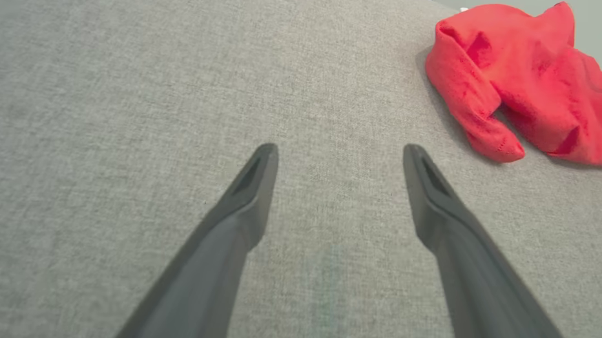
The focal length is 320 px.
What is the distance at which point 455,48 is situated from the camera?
20.4 cm

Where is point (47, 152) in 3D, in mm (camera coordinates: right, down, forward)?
(-102, -7, 134)

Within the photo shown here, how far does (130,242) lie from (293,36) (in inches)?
6.34

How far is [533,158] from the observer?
8.48 inches

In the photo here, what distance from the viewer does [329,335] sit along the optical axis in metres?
0.130

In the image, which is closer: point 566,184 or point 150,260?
point 150,260

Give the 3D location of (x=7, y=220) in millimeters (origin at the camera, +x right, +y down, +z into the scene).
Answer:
(-104, 18, 119)

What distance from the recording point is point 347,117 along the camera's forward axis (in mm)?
186

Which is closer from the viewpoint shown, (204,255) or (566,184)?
(204,255)

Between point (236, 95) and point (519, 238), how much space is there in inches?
7.10

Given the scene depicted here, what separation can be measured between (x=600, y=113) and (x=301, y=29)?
0.904 ft

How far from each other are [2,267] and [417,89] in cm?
23.3

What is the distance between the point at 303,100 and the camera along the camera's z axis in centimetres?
18.4

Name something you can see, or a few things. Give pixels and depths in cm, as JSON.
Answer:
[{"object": "cushion", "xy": [77, 75], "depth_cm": 15.5}]

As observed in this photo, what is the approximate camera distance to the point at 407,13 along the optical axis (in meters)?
0.301

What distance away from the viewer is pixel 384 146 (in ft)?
0.599

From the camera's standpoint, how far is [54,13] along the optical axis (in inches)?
6.78

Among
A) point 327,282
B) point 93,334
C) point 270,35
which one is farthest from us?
point 270,35
